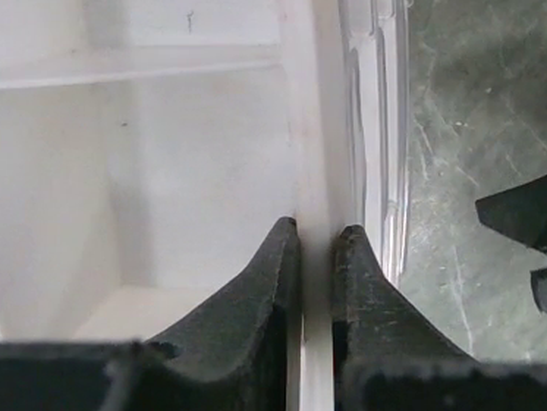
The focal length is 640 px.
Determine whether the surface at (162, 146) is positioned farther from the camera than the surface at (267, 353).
Yes.
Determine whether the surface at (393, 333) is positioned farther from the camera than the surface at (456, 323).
No.
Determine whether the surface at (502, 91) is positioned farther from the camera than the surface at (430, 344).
Yes.
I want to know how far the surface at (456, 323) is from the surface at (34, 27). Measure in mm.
316 mm.
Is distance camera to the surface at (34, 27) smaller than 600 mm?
Yes.
